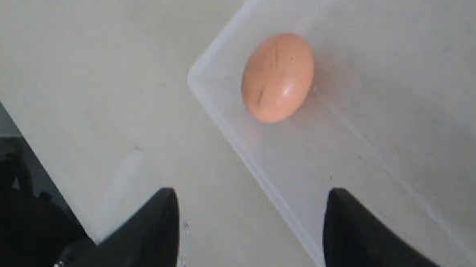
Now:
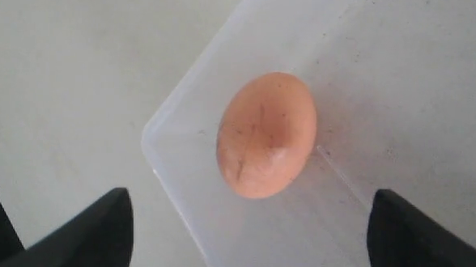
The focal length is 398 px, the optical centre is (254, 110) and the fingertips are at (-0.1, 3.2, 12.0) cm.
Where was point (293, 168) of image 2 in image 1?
[297, 98]
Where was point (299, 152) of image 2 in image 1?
[302, 86]
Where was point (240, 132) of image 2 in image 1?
[261, 70]
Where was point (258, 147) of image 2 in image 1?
[273, 81]
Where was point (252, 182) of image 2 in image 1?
[267, 108]
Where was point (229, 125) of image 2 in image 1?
[253, 66]
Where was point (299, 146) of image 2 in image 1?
[302, 81]
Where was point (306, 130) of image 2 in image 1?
[307, 71]
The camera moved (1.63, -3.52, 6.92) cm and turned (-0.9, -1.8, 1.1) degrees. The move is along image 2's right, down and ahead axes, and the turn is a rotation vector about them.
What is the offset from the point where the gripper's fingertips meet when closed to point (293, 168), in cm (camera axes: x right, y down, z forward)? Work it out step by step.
Same point in image 1: (297, 98)
Lens distortion: small
Without the rotation = (297, 98) rotated by (0.9, 1.8, -1.1) degrees = (309, 91)
Disparity in y = 91 - 168 = -77 px
Pixels from centre = 91 - 110 = -19 px
Depth = (focal length * move down - pixels from centre * move ahead) / disparity = (398 * (-3.52) - (-19) * 6.92) / (-77) = (-1400.96 - (-131.48)) / (-77) = -1269.48 / (-77) = 16.5 cm
Right of the camera = (x - centre x) * depth / focal length = (293 - 254) * 16.5 / 398 = 1.6 cm
Down from the camera = (y - centre y) * depth / focal length = (168 - 110) * 16.5 / 398 = 2.4 cm
From the fingertips = (right, down, depth) - fingertips = (1.6, 2.4, 16.5) - (-0.1, 3.2, 12.0) = (1.7, -0.8, 4.5) cm
Would the fingertips close on that exact spot? no
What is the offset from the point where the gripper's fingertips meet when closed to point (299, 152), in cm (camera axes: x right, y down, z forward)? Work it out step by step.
Same point in image 1: (302, 86)
Lens distortion: small
Without the rotation = (302, 86) rotated by (0.9, 1.8, -1.1) degrees = (314, 79)
Disparity in y = 79 - 152 = -73 px
Pixels from centre = 79 - 110 = -31 px
Depth = (focal length * move down - pixels from centre * move ahead) / disparity = (398 * (-3.52) - (-31) * 6.92) / (-73) = (-1400.96 - (-214.52)) / (-73) = -1186.44 / (-73) = 16.3 cm
Right of the camera = (x - centre x) * depth / focal length = (299 - 254) * 16.3 / 398 = 1.8 cm
Down from the camera = (y - centre y) * depth / focal length = (152 - 110) * 16.3 / 398 = 1.7 cm
From the fingertips = (right, down, depth) - fingertips = (1.8, 1.7, 16.3) - (-0.1, 3.2, 12.0) = (1.9, -1.5, 4.3) cm
Would the fingertips close on that exact spot? no
